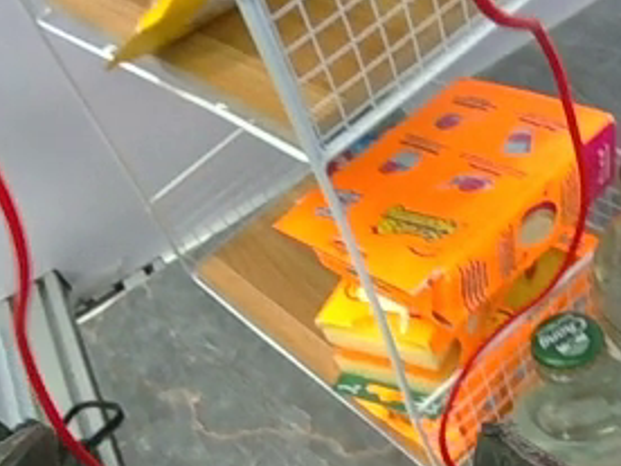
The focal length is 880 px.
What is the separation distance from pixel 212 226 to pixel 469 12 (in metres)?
0.423

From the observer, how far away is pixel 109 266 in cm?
78.2

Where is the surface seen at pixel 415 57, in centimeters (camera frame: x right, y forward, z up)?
(3.9, 34.5, 6.5)

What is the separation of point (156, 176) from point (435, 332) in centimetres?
38.8

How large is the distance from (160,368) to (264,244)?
124 mm

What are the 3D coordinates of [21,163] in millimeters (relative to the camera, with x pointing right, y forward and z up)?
(-232, 707, 55)

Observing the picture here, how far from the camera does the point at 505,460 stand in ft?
0.424

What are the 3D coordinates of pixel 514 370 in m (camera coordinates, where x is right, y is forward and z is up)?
(0.109, 0.471, -0.074)

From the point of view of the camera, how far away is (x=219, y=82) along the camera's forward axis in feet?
1.254

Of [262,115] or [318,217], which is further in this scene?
[318,217]

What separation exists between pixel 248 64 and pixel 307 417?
0.260m

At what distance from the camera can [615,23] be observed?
736 millimetres

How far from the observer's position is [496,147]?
0.459 metres

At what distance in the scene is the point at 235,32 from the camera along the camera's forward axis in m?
0.407

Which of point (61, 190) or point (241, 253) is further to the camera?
point (61, 190)

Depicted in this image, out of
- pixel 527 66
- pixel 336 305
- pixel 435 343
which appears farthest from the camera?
pixel 527 66

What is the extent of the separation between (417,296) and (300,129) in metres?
0.112

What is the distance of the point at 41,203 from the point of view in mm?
734

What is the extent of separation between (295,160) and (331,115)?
44.5cm

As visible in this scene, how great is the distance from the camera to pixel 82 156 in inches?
28.53

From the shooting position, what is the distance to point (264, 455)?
55.1 cm

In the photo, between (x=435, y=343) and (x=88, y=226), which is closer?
(x=435, y=343)

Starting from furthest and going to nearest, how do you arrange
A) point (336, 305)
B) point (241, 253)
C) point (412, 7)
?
point (241, 253) → point (336, 305) → point (412, 7)
